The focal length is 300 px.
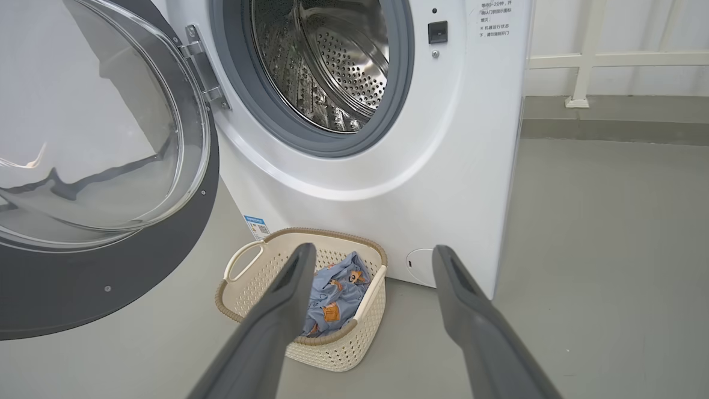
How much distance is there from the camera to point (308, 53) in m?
0.674

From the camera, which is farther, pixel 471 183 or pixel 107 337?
pixel 107 337

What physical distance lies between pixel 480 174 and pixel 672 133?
90.9cm

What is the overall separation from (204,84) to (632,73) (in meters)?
1.245

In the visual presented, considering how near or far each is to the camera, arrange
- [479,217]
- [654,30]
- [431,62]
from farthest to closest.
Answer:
[654,30] > [479,217] > [431,62]

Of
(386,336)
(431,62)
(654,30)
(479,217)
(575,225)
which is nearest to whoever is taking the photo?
(431,62)

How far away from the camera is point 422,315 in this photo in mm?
539

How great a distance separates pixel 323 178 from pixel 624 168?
32.68 inches

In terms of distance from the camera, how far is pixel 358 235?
0.561 metres

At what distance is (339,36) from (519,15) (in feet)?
1.620

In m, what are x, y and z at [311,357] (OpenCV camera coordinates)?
(-0.064, 0.234, 0.436)

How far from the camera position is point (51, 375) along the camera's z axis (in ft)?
1.934

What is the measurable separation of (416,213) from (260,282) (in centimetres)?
34.3

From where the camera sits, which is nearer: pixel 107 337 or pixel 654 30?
pixel 107 337

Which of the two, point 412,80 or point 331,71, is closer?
point 412,80

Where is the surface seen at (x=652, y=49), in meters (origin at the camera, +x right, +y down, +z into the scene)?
(0.878, -0.445, 0.813)

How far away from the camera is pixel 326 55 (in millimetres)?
690

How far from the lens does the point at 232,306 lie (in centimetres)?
52.5

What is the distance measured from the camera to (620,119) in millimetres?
855

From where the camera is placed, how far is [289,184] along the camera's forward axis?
1.860 ft

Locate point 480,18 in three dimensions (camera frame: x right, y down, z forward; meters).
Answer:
(0.122, -0.176, 0.283)

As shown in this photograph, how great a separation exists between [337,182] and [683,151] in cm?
101.1

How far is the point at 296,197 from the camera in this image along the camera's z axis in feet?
1.886
